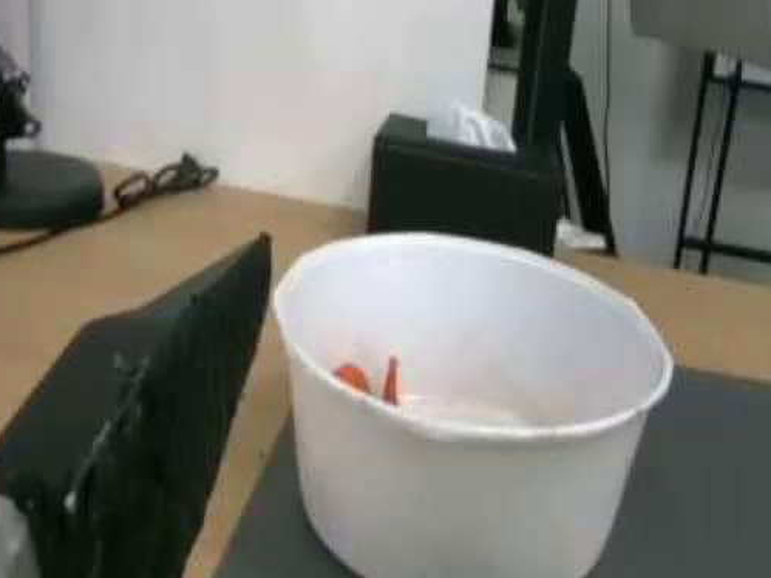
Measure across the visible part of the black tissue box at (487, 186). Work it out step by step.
Actual span ≈ 19.9 cm
Opposite edges: (371, 172), (561, 195)
Span in the image = √((561 - 371)² + (195 - 172)²) = 191 px
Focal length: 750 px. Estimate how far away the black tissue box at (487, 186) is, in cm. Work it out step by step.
Depth = focal length × actual span / span in the image = 750 × 19.9 / 191 = 78.1 cm
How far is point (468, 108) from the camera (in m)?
0.893
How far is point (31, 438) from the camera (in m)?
0.083
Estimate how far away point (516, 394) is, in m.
0.545
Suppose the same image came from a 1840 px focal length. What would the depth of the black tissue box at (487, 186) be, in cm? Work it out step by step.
Depth = focal length × actual span / span in the image = 1840 × 19.9 / 191 = 191.7 cm
